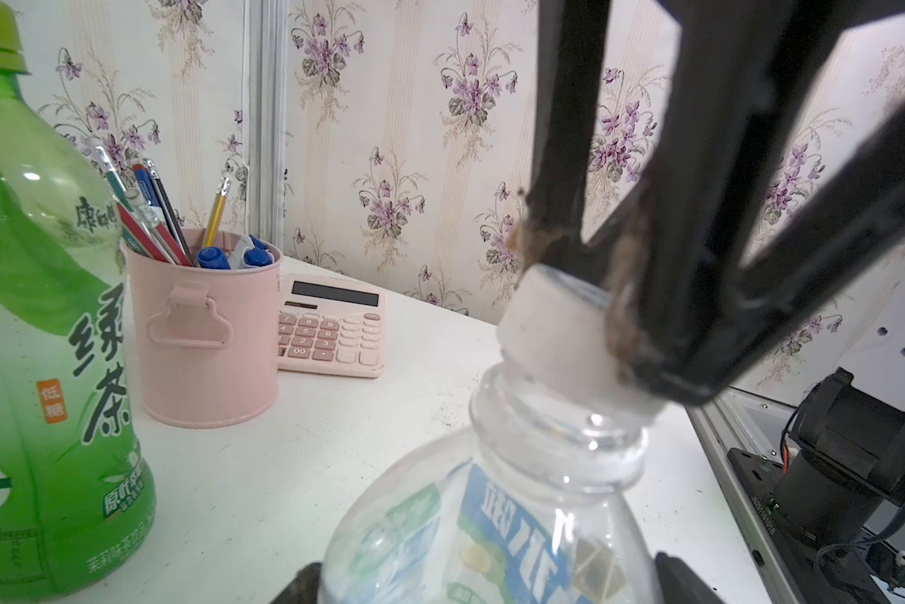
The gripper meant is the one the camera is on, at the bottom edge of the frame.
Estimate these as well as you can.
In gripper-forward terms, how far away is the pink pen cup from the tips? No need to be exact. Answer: 0.18 m
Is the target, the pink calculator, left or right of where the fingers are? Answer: left
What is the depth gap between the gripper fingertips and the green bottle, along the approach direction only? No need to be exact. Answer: 0.06 m
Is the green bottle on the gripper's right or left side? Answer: left
